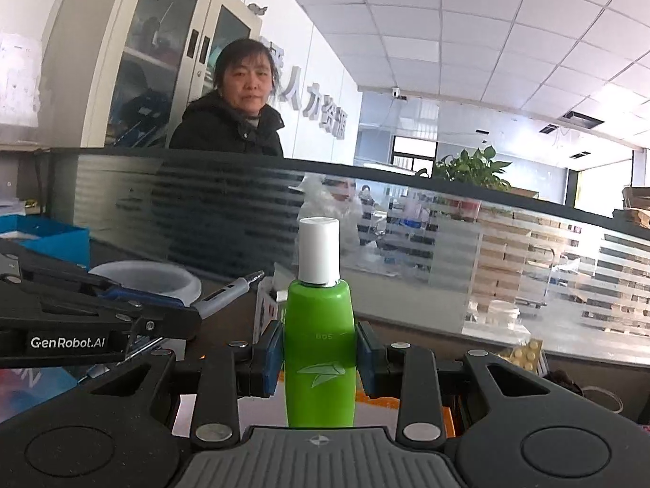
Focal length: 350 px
Using depth, how far is the green bottle at x=320, y=331 from the white cap at x=318, y=233? Tell me briefly.
Answer:
My estimate is 0.036 metres.
Do you know how wide the white cap at x=318, y=233 is? Tell me briefly.
Answer:
Somewhere near 0.015 metres.
Need the white cap at x=318, y=233's length. Tell me briefly.
Answer:
Probably 0.025 metres.
